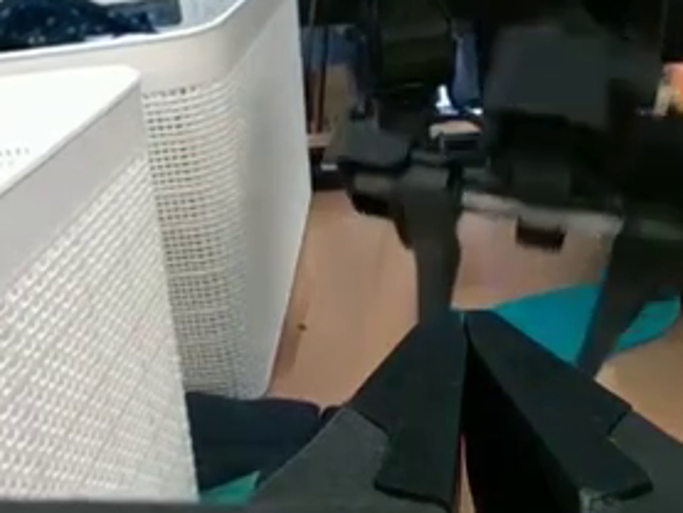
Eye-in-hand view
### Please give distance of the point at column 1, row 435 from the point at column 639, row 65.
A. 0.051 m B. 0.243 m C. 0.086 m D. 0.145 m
B

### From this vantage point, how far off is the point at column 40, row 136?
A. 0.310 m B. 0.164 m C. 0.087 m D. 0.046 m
A

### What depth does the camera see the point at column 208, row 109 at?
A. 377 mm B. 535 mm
A

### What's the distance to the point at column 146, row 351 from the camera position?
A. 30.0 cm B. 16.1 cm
A

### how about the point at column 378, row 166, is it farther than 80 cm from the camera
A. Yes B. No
B

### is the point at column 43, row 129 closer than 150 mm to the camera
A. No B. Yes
A

